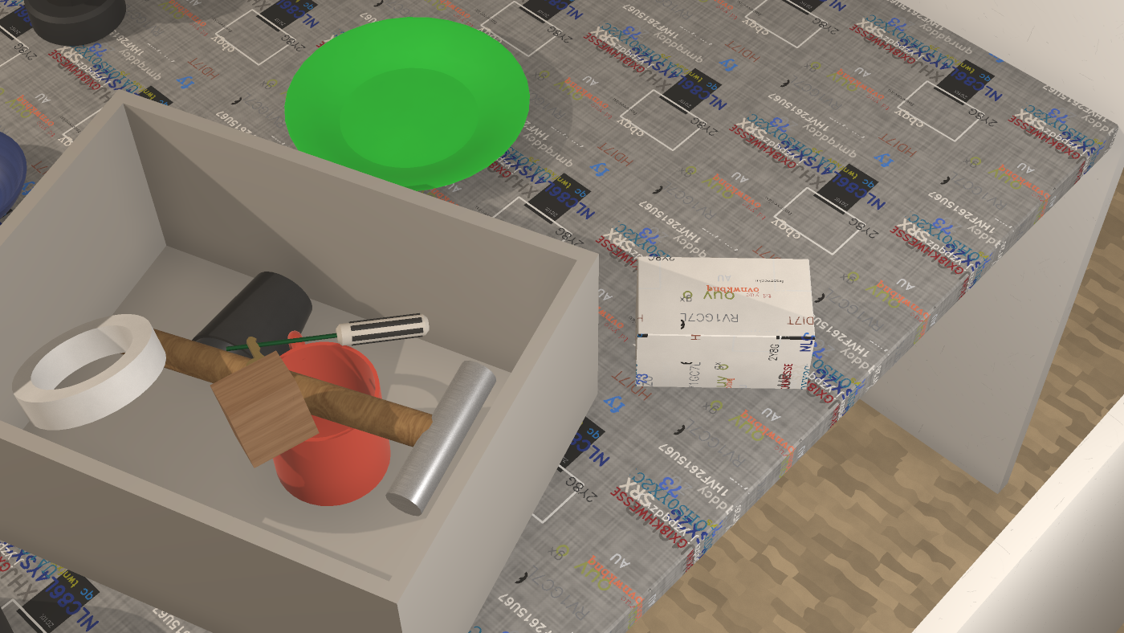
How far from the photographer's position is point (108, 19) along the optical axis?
1560mm

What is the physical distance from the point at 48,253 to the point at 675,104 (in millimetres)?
563

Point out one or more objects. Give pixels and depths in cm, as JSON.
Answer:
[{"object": "screwdriver", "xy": [364, 332], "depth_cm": 123.2}]

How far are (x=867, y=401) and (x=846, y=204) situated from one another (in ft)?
2.112

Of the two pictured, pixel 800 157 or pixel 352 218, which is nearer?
pixel 352 218

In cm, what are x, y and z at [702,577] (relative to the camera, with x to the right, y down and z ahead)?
(15.8, 29.3, 189.9)

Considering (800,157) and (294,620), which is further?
(800,157)

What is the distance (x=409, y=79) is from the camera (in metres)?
1.529

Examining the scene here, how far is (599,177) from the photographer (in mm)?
1459

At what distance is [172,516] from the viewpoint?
1070mm

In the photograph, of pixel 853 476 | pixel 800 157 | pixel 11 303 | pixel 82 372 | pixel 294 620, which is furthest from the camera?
pixel 853 476

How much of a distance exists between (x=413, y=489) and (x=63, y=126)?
1.956 feet

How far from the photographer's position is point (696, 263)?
4.302 feet

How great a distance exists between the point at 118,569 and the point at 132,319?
0.581 ft

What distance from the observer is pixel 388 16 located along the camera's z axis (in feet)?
5.205

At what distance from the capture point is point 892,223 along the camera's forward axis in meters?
1.423

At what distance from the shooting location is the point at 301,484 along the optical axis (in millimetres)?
1240

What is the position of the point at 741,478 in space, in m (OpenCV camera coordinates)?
(0.135, 0.121, 1.271)
